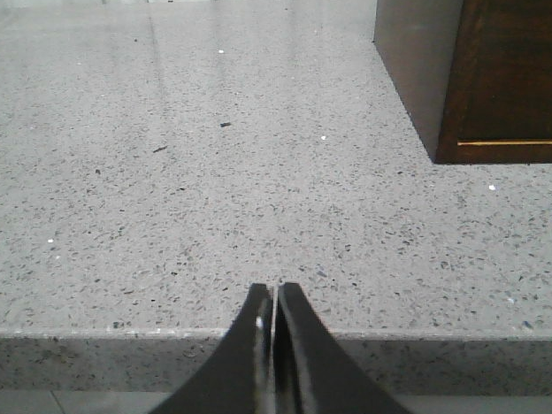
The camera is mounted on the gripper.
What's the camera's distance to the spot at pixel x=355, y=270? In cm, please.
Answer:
Around 19.6 cm.
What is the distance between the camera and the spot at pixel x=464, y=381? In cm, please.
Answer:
Around 17.6 cm.
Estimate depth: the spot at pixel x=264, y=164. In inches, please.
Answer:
Around 10.8 in.
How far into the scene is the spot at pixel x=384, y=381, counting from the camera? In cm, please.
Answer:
Around 18.0 cm.
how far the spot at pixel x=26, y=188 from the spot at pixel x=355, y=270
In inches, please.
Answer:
Around 8.0 in.
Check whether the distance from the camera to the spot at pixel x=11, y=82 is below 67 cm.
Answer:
Yes.
